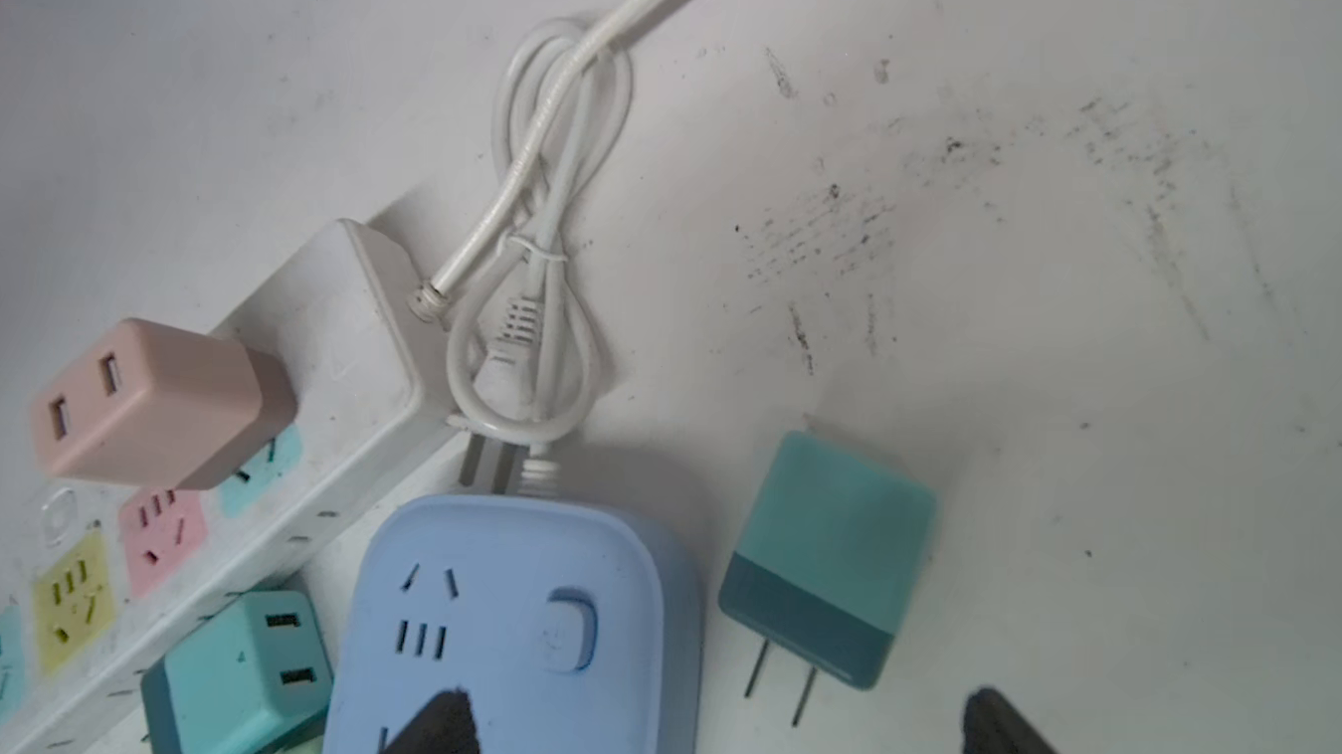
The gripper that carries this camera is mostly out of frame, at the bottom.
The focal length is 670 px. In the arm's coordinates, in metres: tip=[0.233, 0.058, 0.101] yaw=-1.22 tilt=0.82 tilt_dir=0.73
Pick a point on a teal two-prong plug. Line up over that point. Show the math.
Teal two-prong plug: at (827, 571)
Spot straight below the gripper: (815, 658)
Error right in the picture ≈ 0.003 m
Error up in the picture ≈ 0.018 m
Picture right, in the arm's axes = (cos(yaw), sin(yaw)) = (cos(-1.22), sin(-1.22)) = (0.344, -0.939)
Picture up, in the arm's axes = (-sin(yaw), cos(yaw)) = (0.939, 0.344)
Move = error right × picture right + error up × picture up = 0.003 × (0.344, -0.939) + 0.018 × (0.939, 0.344) = (0.018, 0.003) m
Goal = tip + move = (0.233, 0.058) + (0.018, 0.003) = (0.251, 0.061) m
Distance to move = √(0.018² + 0.003²) = 0.018 m
Lined up before the move (within 0.02 m)? 0.018 < 0.02, so yes
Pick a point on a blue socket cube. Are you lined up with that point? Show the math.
Blue socket cube: at (510, 685)
Spot straight below the gripper: (815, 658)
Error right in the picture ≈ -0.076 m
Error up in the picture ≈ -0.008 m
Picture right, in the arm's axes = (cos(yaw), sin(yaw)) = (cos(-1.22), sin(-1.22)) = (0.344, -0.939)
Picture up, in the arm's axes = (-sin(yaw), cos(yaw)) = (0.939, 0.344)
Move = error right × picture right + error up × picture up = -0.076 × (0.344, -0.939) + (-0.008) × (0.939, 0.344) = (-0.034, 0.069) m
Goal = tip + move = (0.233, 0.058) + (-0.034, 0.069) = (0.199, 0.127) m
Distance to move = √((-0.034)² + 0.069²) = 0.077 m
Lined up (within 0.02 m)? 0.077 ≥ 0.02, so no
